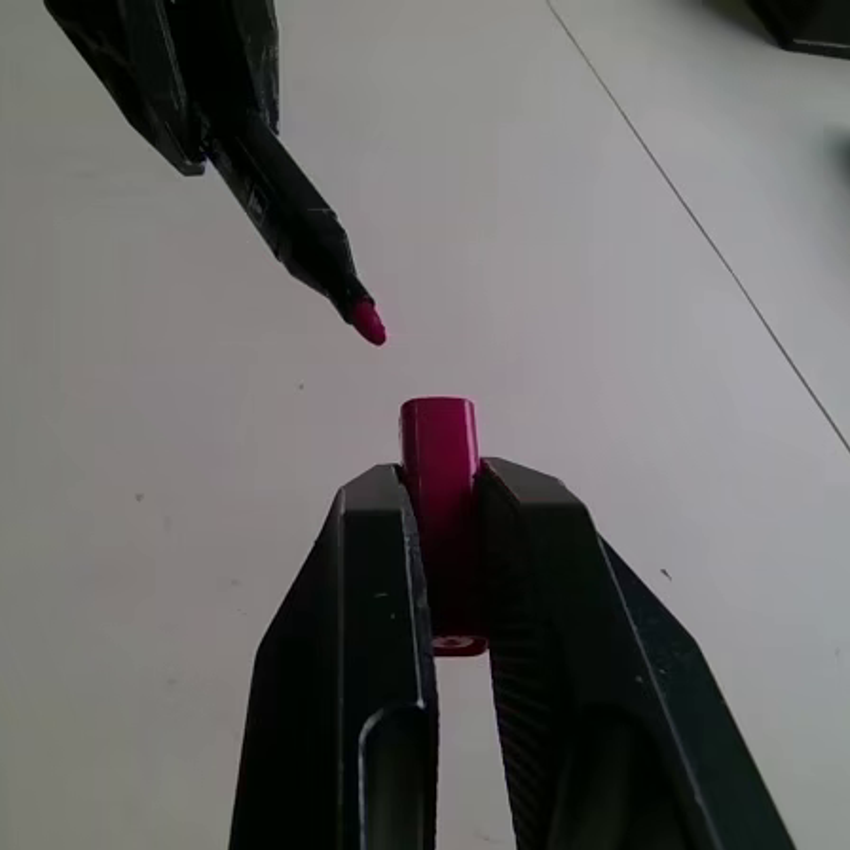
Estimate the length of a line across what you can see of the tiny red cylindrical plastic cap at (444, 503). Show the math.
Physical size ≈ 3.4 cm
Edge pixels: (438, 396), (453, 656)
Apparent size = sqrt((453 - 438)^2 + (656 - 396)^2) = 260 px
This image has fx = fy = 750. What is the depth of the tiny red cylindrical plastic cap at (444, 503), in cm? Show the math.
Distance = focal length * physical size / apparent size = 750 * 3.4 / 260 = 9.8 cm
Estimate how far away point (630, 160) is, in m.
0.347
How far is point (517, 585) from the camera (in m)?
0.074
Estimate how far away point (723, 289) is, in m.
0.307
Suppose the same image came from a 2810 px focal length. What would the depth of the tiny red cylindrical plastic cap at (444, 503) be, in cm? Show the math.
Distance = focal length * physical size / apparent size = 2810 * 3.4 / 260 = 36.7 cm
